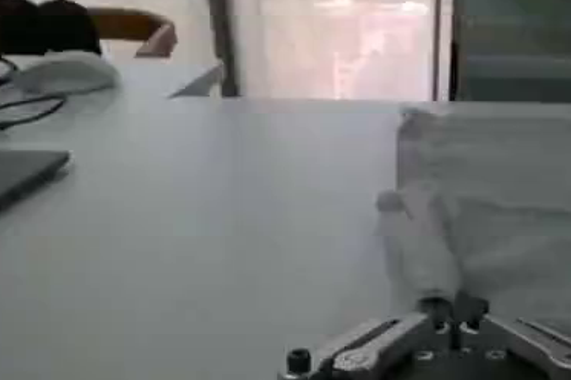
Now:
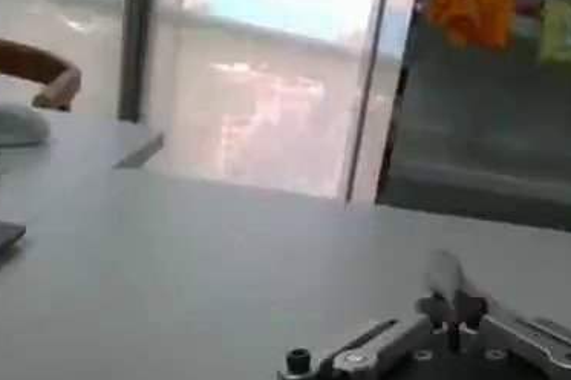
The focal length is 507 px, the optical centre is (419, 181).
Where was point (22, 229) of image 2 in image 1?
[64, 155]
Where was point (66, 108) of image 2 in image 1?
[166, 57]
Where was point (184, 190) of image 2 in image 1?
[226, 109]
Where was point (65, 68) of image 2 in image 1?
[160, 24]
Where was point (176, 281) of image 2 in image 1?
[194, 186]
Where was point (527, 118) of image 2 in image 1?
out of view
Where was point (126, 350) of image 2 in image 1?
[132, 244]
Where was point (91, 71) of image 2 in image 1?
[186, 23]
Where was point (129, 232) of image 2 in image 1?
[165, 149]
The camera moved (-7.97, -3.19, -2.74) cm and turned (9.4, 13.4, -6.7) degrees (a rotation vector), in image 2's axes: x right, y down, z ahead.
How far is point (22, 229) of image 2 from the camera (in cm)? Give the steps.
Same point in image 1: (64, 155)
Lens distortion: small
With the camera's turn undone = (64, 155) rotated by (-9.4, -13.4, 6.7) degrees = (-149, 183)
Parallax in x = -149 - 22 = -171 px
Pixels from centre = -149 - 419 = -568 px
Depth = (focal length * move right - pixels from centre * move ahead) / parallax = (507 * (-7.97) - (-568) * (-2.74)) / (-171) = (-4040.79 - 1556.32) / (-171) = -5597.11 / (-171) = 32.7 cm
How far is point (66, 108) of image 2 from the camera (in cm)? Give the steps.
Same point in image 1: (166, 57)
Lens distortion: small
With the camera's turn undone = (166, 57) rotated by (-9.4, -13.4, 6.7) degrees = (22, 91)
Parallax in x = 22 - 66 = -44 px
Pixels from centre = 22 - 419 = -397 px
Depth = (focal length * move right - pixels from centre * move ahead) / parallax = (507 * (-7.97) - (-397) * (-2.74)) / (-44) = (-4040.79 - 1087.78) / (-44) = -5128.57 / (-44) = 116.6 cm
